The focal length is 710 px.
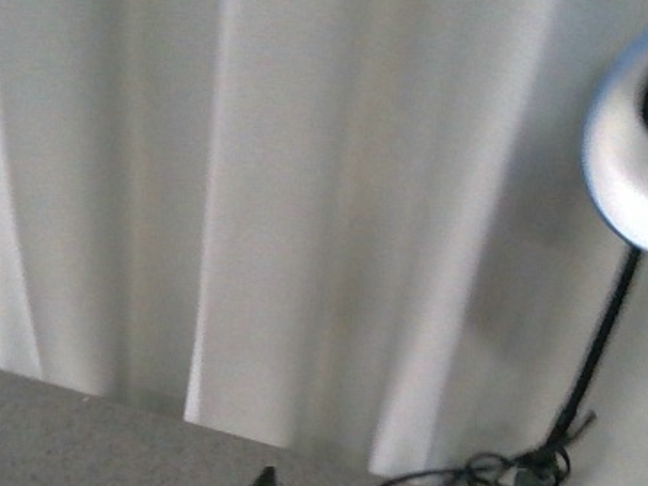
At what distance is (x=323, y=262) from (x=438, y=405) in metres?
0.135

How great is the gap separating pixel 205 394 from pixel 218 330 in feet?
0.220

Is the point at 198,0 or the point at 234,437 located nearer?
the point at 198,0

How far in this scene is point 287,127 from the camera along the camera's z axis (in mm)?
448

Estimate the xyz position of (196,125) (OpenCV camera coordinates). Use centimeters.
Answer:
(-8.6, -7.9, 49.1)

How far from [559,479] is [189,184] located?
1.110ft

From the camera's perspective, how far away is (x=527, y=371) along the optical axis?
515 millimetres

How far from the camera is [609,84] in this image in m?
0.289

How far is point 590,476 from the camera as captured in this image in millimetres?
521

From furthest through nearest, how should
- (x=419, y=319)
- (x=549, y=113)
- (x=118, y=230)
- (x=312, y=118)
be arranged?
(x=118, y=230), (x=419, y=319), (x=312, y=118), (x=549, y=113)

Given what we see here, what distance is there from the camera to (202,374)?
55.0 cm

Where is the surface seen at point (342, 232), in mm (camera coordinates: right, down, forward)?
(13, -7, 502)

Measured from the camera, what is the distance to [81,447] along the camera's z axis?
0.529 meters

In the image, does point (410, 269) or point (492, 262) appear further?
point (410, 269)

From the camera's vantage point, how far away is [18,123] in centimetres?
47.3

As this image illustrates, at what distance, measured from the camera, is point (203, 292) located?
50.9cm

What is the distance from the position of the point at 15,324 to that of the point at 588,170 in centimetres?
46.0

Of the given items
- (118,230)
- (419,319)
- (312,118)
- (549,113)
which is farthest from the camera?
(118,230)

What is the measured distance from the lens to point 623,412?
19.15 inches

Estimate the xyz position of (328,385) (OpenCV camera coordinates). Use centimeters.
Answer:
(0.4, 11.6, 56.9)

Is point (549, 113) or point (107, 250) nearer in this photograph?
point (549, 113)

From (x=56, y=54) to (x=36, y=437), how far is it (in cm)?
28.1

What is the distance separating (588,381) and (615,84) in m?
0.215
